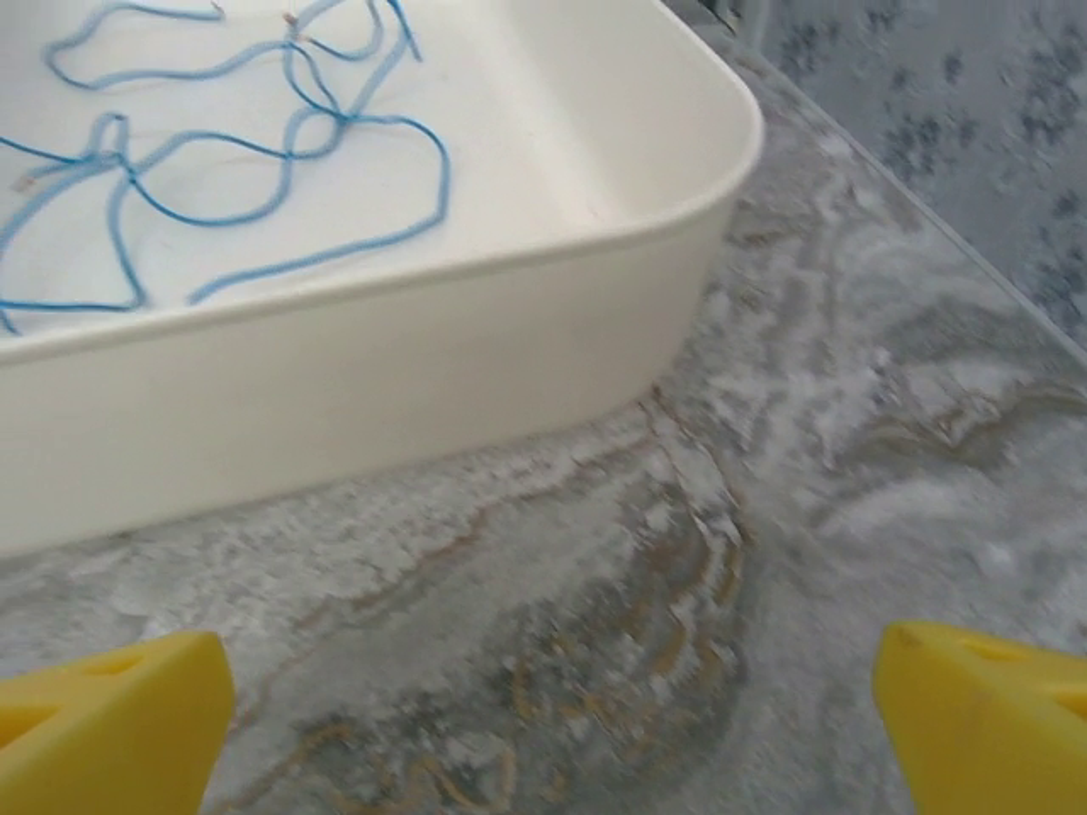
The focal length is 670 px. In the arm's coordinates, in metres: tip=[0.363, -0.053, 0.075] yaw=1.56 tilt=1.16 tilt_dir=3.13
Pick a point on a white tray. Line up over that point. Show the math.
White tray: pixel (602, 136)
Where the gripper would land: (554, 762)
Gap right in the picture ≈ 0.021 m
Gap up in the picture ≈ 0.200 m
Picture right, in the arm's axes = (cos(yaw), sin(yaw)) = (cos(1.56), sin(1.56)) = (0.011, 1.000)
Picture up, in the arm's axes = (-sin(yaw), cos(yaw)) = (-1.000, 0.011)
Move = gap right × picture right + gap up × picture up = 0.021 × (0.011, 1.000) + 0.200 × (-1.000, 0.011) = (-0.200, 0.023) m
New position = tip + move = (0.363, -0.053) + (-0.200, 0.023) = (0.163, -0.030) m
Length of the move = √((-0.200)² + 0.023²) = 0.201 m
Already lined up (within 0.02 m)? 0.201 ≥ 0.02, so no
